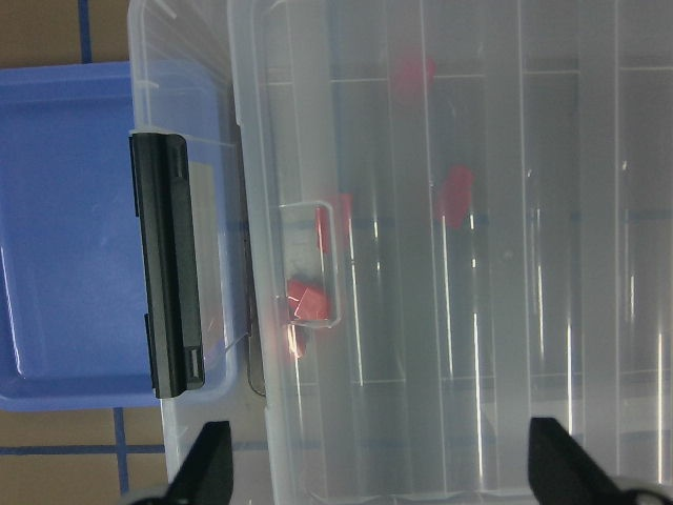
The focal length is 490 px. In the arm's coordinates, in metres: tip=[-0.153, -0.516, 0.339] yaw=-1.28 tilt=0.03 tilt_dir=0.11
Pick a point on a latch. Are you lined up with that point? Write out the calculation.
Latch: at (163, 263)
Going straight down, the gripper lands at: (352, 284)
Offset right in the image ≈ -0.127 m
Offset up in the image ≈ 0.041 m
Image right, in the arm's axes = (cos(yaw), sin(yaw)) = (cos(-1.28), sin(-1.28)) = (0.287, -0.958)
Image up, in the arm's axes = (-sin(yaw), cos(yaw)) = (0.958, 0.287)
Move = offset right × image right + offset up × image up = -0.127 × (0.287, -0.958) + 0.041 × (0.958, 0.287) = (0.003, 0.133) m
New position = tip + move = (-0.153, -0.516) + (0.003, 0.133) = (-0.150, -0.383) m
Distance to move = √(0.003² + 0.133²) = 0.133 m
Lined up (within 0.02 m)? 0.133 ≥ 0.02, so no
